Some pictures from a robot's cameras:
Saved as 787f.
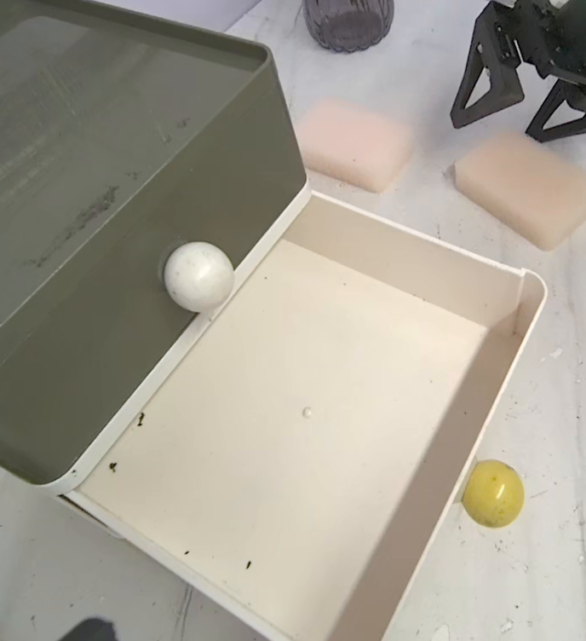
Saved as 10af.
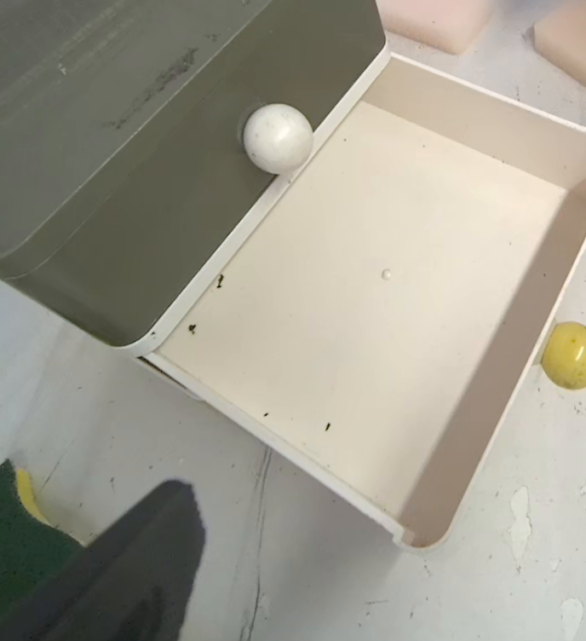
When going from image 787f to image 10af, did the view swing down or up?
Down

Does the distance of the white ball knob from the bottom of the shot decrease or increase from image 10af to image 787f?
Decrease

